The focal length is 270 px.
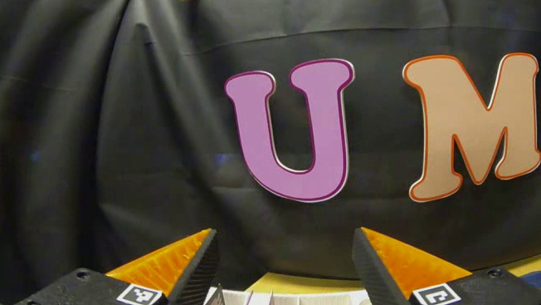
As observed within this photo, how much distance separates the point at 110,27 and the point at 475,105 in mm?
930

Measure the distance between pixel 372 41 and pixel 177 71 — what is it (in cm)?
48.6

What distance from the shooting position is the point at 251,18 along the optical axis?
0.568m

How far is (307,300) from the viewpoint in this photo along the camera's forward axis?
1.191 ft

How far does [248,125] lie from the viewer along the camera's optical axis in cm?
59.8

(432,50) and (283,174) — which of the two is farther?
(283,174)

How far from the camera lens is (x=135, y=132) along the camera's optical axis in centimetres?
62.7

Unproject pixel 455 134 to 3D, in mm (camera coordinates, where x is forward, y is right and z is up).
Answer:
(417, 352, 25)

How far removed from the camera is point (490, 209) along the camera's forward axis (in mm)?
429

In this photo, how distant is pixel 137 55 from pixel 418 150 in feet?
2.407

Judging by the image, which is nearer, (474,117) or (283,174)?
(474,117)

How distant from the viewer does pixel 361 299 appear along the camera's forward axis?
1.110 ft

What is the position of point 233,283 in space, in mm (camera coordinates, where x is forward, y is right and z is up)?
(725, -118, -464)

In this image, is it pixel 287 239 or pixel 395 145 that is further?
pixel 287 239

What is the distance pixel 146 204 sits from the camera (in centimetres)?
65.5

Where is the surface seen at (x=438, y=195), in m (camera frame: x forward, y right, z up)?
(0.465, 0.340, -0.116)

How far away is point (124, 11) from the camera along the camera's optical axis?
614 millimetres

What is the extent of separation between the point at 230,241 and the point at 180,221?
153 mm

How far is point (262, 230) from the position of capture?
2.204 feet

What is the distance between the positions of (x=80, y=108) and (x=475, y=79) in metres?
0.886

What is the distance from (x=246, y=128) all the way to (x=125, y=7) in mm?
583
